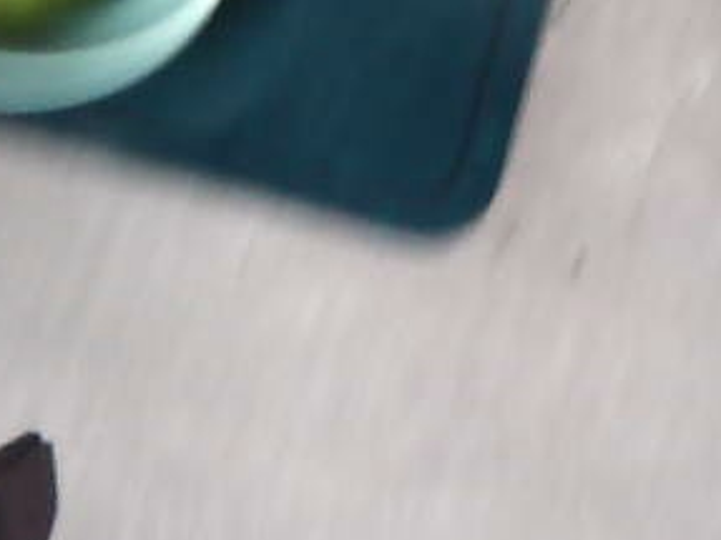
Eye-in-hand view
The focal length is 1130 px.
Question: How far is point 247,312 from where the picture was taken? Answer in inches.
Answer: Approx. 14.0 inches

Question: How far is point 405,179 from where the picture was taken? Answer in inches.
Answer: Approx. 13.8 inches

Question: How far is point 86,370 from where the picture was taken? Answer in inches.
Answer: Approx. 14.0 inches

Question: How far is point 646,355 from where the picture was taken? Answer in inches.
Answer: Approx. 13.8 inches

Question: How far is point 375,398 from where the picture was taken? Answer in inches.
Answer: Approx. 13.9 inches

